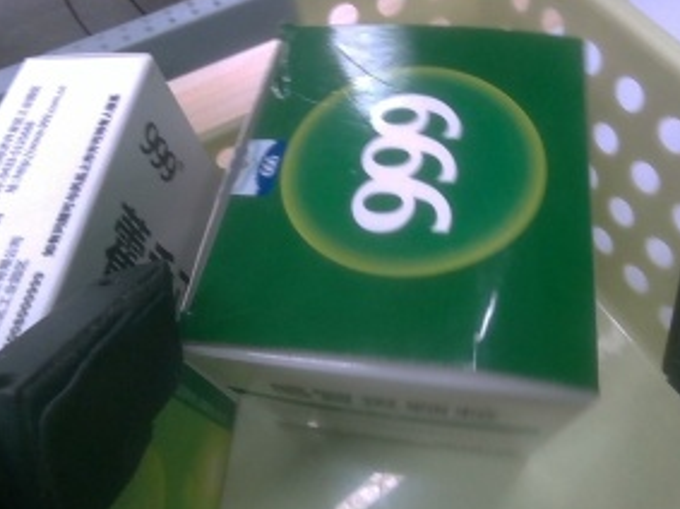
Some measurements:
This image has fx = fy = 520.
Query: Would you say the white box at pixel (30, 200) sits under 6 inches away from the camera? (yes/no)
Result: Yes
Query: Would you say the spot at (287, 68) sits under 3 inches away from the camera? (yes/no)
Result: No
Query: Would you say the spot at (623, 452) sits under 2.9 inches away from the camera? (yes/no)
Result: No
